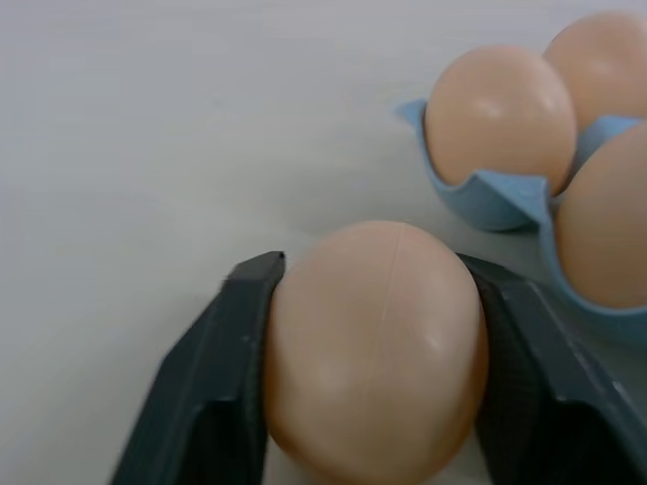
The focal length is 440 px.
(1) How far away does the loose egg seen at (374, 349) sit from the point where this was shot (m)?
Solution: Around 0.065 m
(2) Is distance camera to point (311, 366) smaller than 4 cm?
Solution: No
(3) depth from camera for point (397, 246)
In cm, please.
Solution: Around 7.7 cm
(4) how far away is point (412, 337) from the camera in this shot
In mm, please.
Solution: Around 66 mm
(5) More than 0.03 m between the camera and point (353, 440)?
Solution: Yes
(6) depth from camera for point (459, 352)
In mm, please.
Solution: Around 68 mm
